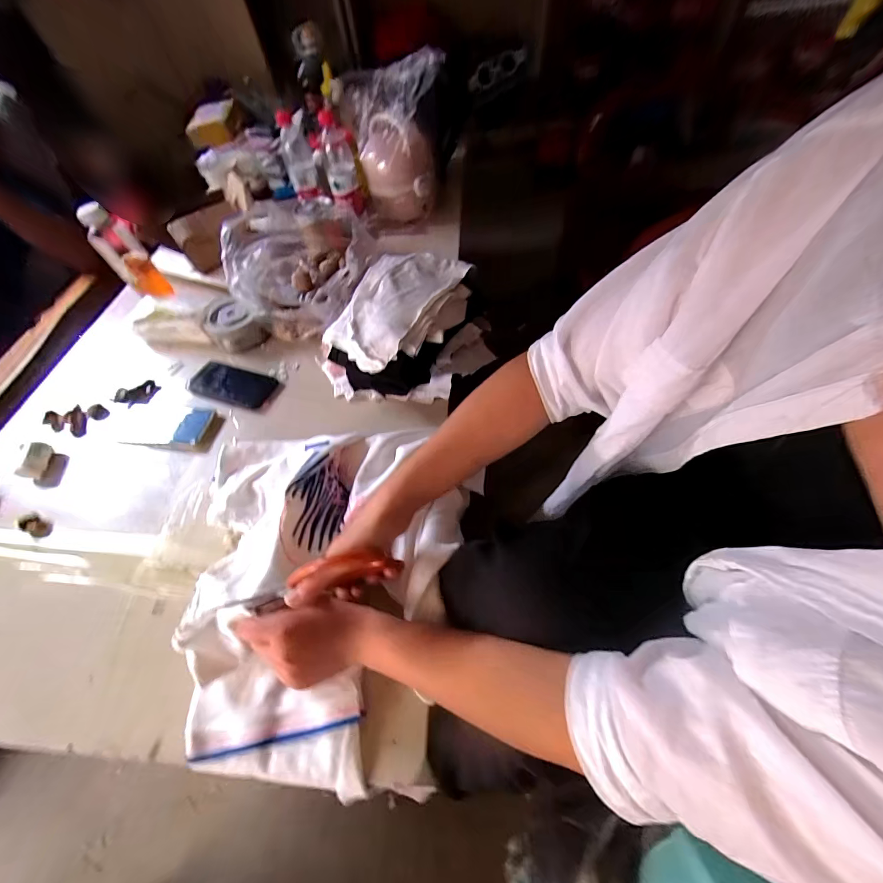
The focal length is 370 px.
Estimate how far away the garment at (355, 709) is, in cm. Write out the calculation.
Opposite edges: (343, 434), (345, 804)
True span: about 42.9 cm
Span in pixels = sqrt((345 - 343)^2 + (804 - 434)^2) = 370 px
Depth = focal length * true span / span in pixels = 370 * 42.9 / 370 = 42.9 cm
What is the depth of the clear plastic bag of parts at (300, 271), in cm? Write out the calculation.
Opposite edges: (220, 253), (379, 253)
True span: about 31.0 cm
Span in pixels = 379 - 220 = 159 px
Depth = focal length * true span / span in pixels = 370 * 31.0 / 159 = 72.1 cm
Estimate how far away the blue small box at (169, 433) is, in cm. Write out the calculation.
Opposite edges: (124, 430), (215, 437)
True span: about 14.8 cm
Span in pixels = sqrt((215 - 124)^2 + (437 - 430)^2) = 91 px
Depth = focal length * true span / span in pixels = 370 * 14.8 / 91 = 60.2 cm
